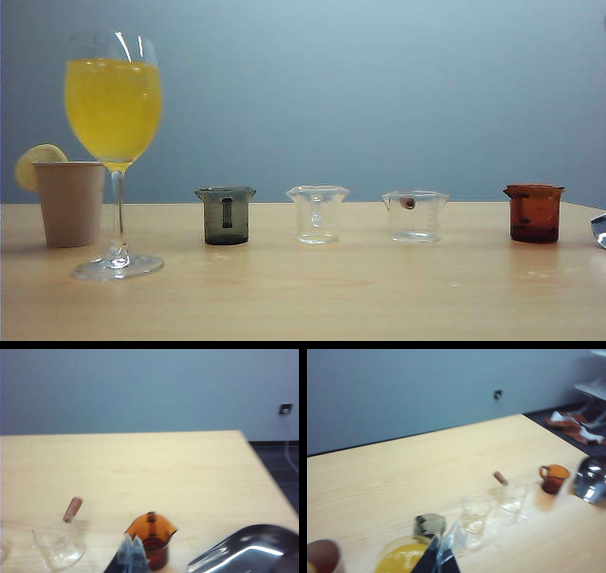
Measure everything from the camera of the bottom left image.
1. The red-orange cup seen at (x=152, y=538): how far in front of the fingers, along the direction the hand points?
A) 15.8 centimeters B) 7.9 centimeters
A
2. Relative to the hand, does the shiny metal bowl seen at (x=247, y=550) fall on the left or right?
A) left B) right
B
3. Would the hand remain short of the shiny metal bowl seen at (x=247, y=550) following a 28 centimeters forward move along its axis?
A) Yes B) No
B
